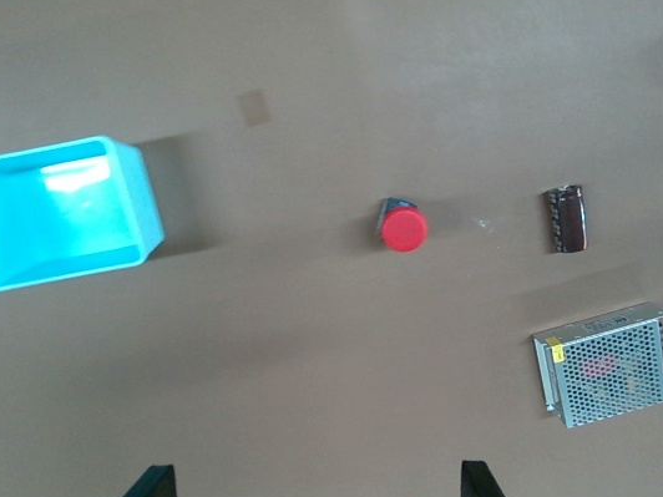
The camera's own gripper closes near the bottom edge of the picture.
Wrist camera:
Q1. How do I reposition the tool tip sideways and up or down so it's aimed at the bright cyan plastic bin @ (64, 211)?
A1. Left by 27.3 cm and up by 11.4 cm

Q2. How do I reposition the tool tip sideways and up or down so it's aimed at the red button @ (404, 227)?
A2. Right by 5.4 cm and up by 9.5 cm

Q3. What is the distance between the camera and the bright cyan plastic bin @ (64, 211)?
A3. 47.1 cm

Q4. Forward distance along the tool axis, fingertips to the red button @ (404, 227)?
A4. 25.3 cm

